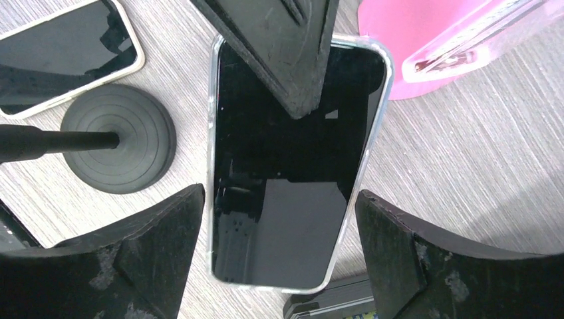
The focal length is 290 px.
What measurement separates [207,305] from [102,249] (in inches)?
11.70

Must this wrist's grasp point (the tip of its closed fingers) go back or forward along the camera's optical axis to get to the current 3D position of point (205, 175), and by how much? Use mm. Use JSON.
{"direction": "forward", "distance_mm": 161}

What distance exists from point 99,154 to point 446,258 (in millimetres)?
312

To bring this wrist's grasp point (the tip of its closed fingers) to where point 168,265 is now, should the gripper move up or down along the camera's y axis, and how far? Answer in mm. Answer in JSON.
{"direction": "down", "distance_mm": 22}

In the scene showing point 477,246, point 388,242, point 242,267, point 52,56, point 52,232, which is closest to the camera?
point 477,246

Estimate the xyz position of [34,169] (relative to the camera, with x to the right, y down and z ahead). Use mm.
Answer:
(-262, 10, 300)

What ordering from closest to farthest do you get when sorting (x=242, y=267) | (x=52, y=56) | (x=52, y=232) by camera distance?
(x=242, y=267), (x=52, y=56), (x=52, y=232)

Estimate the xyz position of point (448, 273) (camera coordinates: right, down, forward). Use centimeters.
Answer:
(3.8, 2.6, 6.5)

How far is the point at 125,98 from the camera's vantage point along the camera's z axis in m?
0.283

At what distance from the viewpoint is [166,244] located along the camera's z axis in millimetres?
104

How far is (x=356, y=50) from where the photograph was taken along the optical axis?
0.115m

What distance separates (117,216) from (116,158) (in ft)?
0.224

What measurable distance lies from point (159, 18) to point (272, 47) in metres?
0.249

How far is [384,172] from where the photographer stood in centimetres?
32.1

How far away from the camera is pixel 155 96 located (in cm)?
30.0

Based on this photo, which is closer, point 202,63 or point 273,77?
point 273,77

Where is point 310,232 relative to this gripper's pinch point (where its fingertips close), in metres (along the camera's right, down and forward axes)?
(0.018, 0.023, 0.009)

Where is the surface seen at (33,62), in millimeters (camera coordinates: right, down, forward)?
(-248, -97, 282)

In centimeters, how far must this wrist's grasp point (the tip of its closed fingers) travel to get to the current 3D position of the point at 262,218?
1.7

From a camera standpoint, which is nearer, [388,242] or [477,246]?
[477,246]

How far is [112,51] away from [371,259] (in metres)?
0.305

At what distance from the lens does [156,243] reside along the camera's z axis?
9.6cm

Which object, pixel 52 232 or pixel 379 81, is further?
pixel 52 232

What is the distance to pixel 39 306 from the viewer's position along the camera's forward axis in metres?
0.054

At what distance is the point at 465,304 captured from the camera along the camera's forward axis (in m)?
0.061

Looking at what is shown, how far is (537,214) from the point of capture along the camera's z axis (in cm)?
33.7

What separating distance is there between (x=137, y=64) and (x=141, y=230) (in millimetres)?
254
